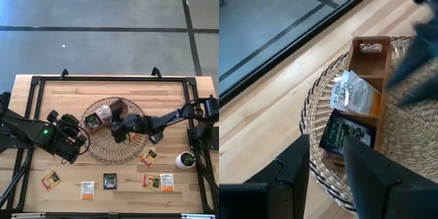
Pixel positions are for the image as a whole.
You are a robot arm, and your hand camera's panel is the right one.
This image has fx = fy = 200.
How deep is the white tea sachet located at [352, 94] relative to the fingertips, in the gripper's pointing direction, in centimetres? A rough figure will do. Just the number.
20
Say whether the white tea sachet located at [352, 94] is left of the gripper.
No.
